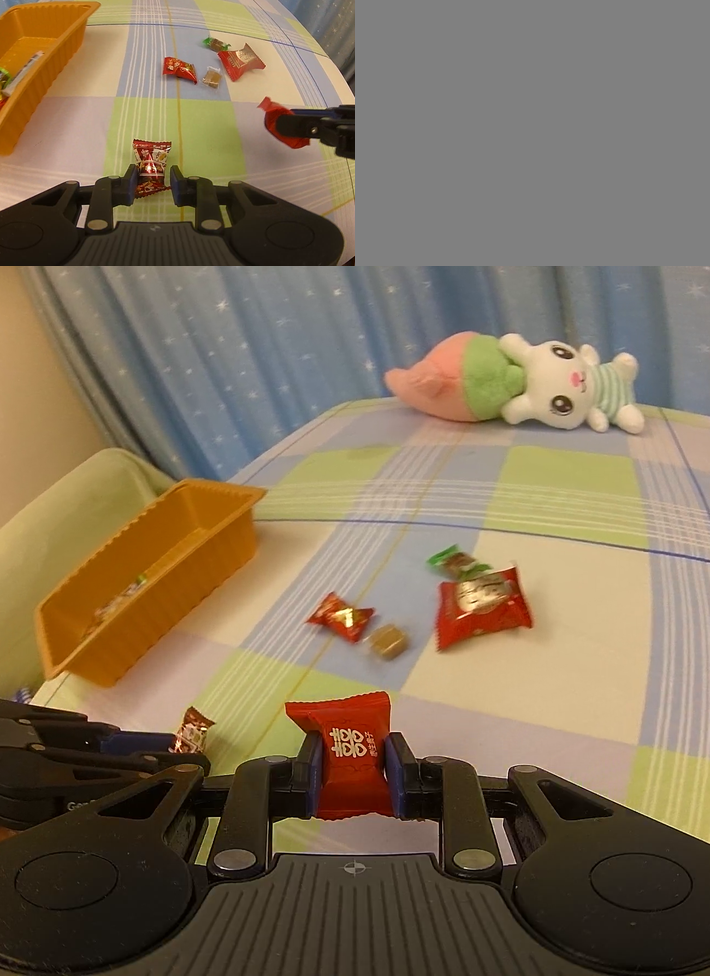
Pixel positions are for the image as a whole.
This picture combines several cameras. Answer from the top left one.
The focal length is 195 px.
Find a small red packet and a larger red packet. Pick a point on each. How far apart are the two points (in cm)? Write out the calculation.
Small red packet: at (181, 69), depth ~ 24.1 cm
Larger red packet: at (240, 62), depth ~ 25.0 cm
Difference across the image ~ 9.2 cm
Depth difference = 25.0 - 24.1 = 0.9 cm
Straight-line distance = sqrt(difference across the image**2 + depth difference**2) = sqrt(9.2**2 + 0.9**2) = 9.2 cm
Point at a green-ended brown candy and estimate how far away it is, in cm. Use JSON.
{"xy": [216, 44], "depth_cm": 28.4}
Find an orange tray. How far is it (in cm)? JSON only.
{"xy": [60, 43], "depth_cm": 19.0}
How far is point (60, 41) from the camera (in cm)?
19.0
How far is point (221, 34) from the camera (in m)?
0.32
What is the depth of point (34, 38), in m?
0.29
